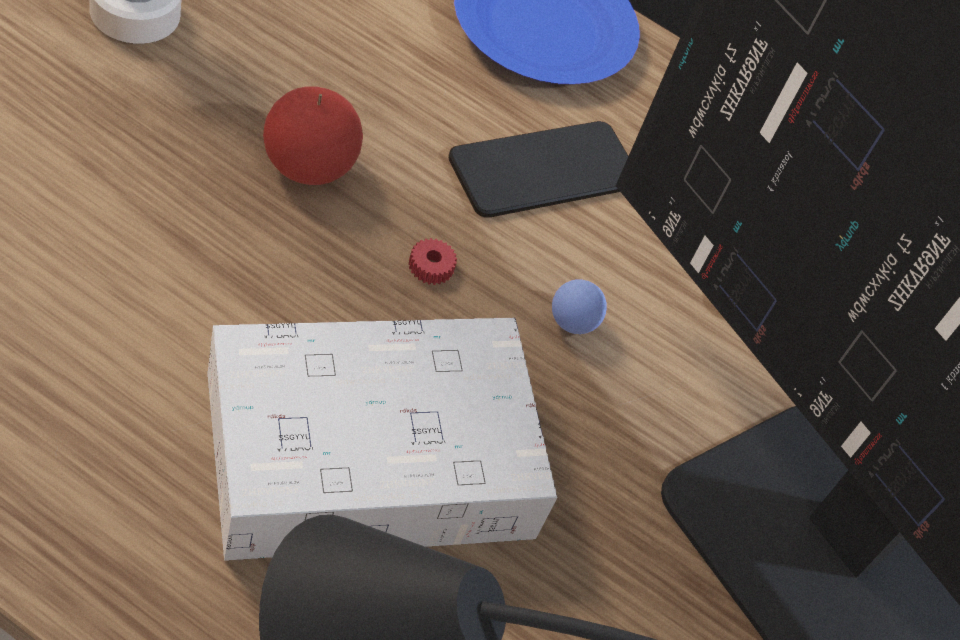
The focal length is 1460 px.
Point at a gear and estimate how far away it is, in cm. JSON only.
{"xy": [429, 267], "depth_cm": 114.6}
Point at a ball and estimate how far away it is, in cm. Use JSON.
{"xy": [579, 306], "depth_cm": 112.3}
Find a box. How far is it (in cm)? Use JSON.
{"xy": [376, 431], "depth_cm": 99.0}
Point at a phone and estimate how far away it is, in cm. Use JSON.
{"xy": [539, 168], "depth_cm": 124.0}
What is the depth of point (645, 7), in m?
1.833
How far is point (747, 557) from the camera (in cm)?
105.7
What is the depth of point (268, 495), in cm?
94.5
